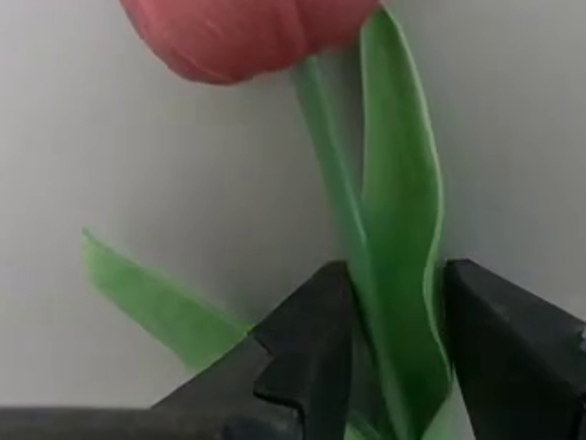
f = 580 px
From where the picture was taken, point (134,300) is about 3.9 in away.
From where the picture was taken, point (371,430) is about 4.0 in away.
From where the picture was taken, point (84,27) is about 3.6 in away.
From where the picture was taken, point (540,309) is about 3.1 in away.
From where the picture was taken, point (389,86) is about 3.5 in away.
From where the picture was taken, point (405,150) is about 3.6 in away.
